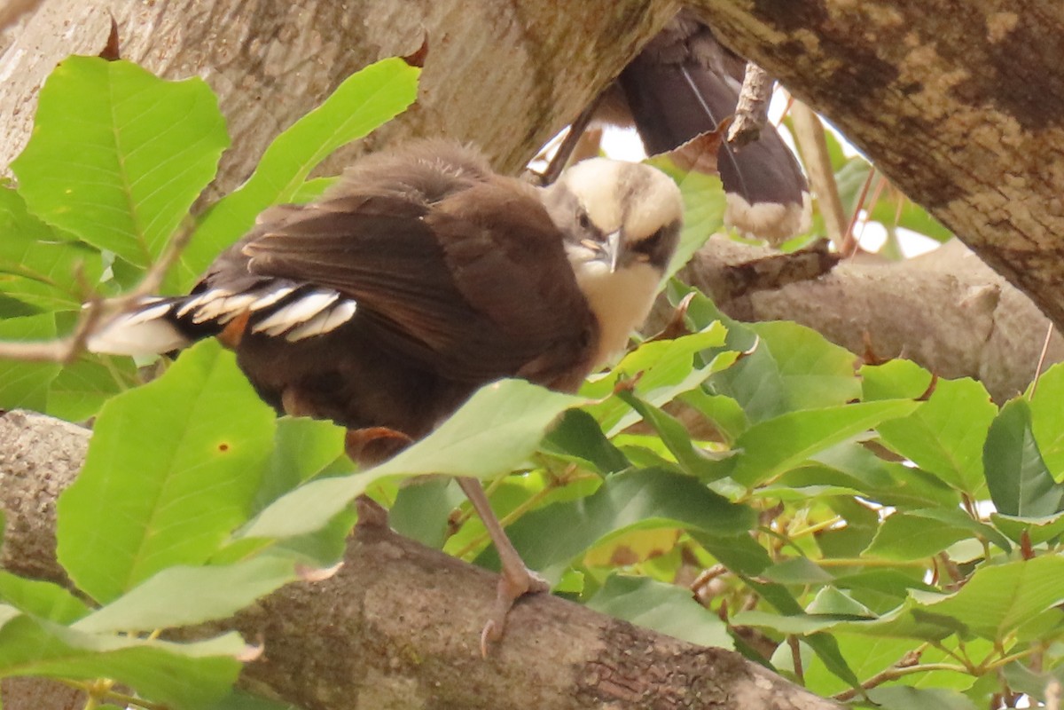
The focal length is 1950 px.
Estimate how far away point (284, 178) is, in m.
0.668
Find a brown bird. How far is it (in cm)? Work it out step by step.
Pixel: (426, 298)
Edges: (94, 350), (672, 251)
Apparent span = sqrt((672 - 94)**2 + (350 - 251)**2) = 586 px
Actual span ~ 21.6 cm
Depth = focal length * actual span / apparent span = 1950 * 21.6 / 586 = 71.9 cm
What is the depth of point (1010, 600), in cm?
60.0
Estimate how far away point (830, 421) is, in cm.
63.1
